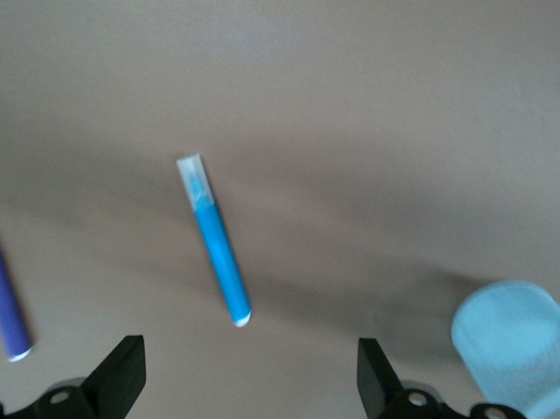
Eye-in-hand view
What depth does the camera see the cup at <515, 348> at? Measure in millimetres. About 286mm
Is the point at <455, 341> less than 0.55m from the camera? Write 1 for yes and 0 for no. 1
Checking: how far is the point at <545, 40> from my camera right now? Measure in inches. About 8.5in
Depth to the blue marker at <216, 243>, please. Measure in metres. About 0.256m
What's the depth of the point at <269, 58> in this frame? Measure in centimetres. About 22.2cm
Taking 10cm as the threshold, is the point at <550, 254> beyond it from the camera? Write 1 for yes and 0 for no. 1
